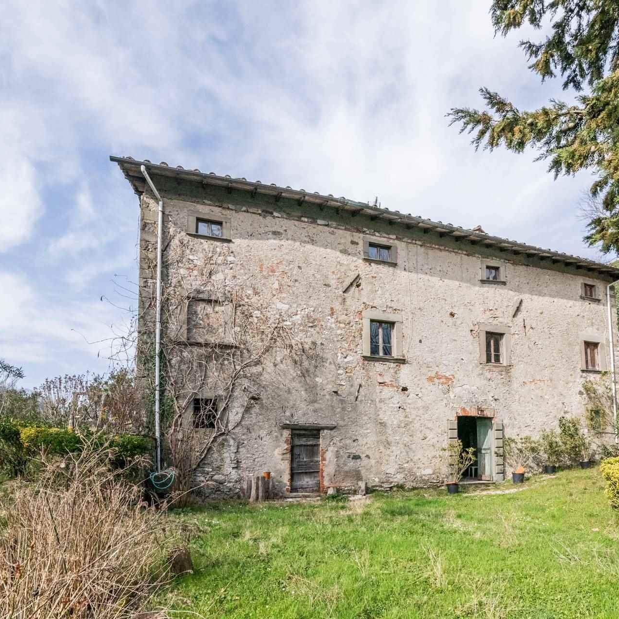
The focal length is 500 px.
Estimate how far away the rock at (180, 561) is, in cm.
477.0
